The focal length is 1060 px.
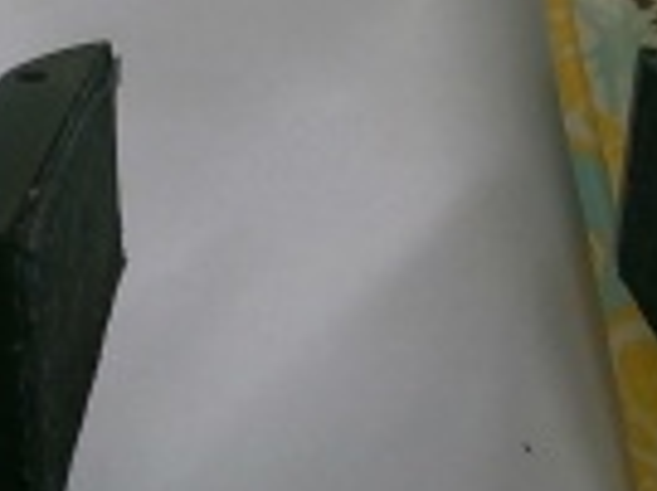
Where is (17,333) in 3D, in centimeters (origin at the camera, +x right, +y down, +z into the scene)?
(-2.2, 0.6, 7.4)

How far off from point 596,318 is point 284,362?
6.1 cm

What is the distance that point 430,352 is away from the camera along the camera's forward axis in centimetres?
18.4

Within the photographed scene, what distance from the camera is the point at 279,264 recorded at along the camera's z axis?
17.8 centimetres

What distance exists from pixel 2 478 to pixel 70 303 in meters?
0.01

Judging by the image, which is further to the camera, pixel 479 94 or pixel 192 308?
pixel 479 94

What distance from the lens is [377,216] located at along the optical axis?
0.617 feet

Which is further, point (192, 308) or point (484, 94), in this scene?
point (484, 94)

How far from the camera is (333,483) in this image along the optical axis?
0.17 metres

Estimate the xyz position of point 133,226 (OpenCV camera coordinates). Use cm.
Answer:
(-3.2, -0.3, 17.0)

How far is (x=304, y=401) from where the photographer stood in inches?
6.78

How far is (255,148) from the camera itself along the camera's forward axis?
0.600 ft

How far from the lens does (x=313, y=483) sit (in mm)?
169

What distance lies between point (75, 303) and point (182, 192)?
0.09m

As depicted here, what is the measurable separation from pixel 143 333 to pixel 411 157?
0.198 feet

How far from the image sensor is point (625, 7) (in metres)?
0.18

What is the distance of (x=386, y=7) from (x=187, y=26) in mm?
42

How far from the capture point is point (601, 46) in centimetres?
18.1

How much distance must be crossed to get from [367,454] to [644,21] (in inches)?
3.36

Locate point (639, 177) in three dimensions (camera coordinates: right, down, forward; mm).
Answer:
(32, -7, 111)
